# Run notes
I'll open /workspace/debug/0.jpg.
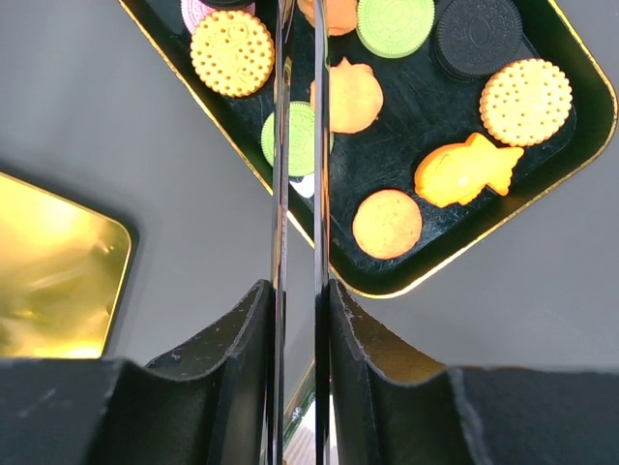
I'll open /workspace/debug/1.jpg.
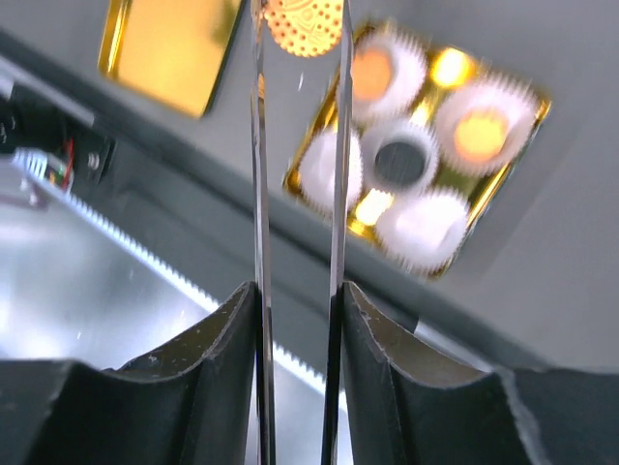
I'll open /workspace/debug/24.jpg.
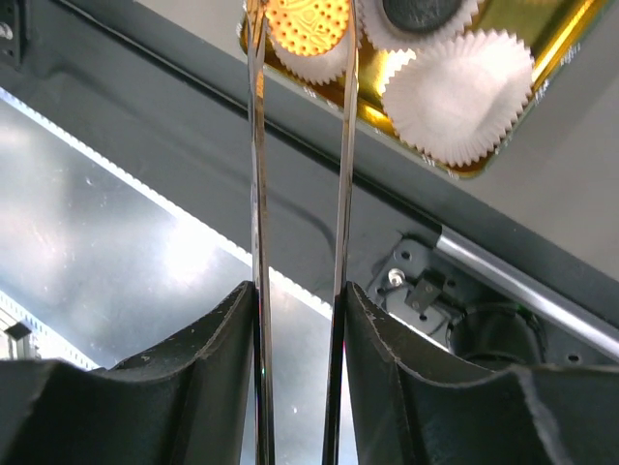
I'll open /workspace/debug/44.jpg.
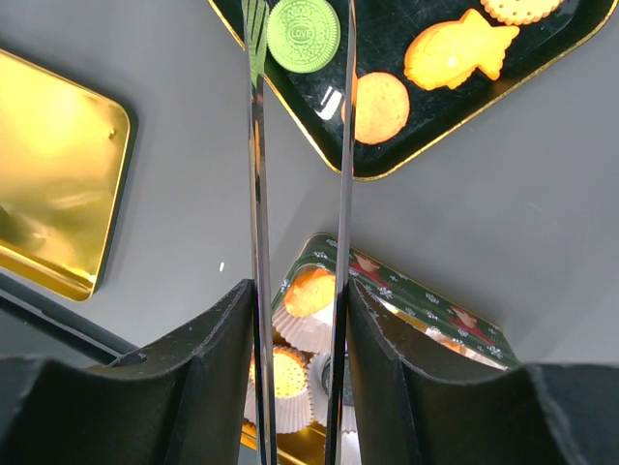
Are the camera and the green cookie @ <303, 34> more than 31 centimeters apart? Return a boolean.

False

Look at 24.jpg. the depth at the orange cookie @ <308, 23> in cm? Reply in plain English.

The estimated depth of the orange cookie @ <308, 23> from the camera is 15.0 centimeters.

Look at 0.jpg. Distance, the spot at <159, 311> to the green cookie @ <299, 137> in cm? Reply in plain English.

The distance from the spot at <159, 311> to the green cookie @ <299, 137> is 16.0 centimeters.

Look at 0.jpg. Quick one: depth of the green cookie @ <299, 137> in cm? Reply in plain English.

In camera coordinates, the green cookie @ <299, 137> has a depth of 23.0 centimeters.

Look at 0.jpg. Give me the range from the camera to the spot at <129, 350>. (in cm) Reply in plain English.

The camera's distance to the spot at <129, 350> comes out to 28.3 centimeters.

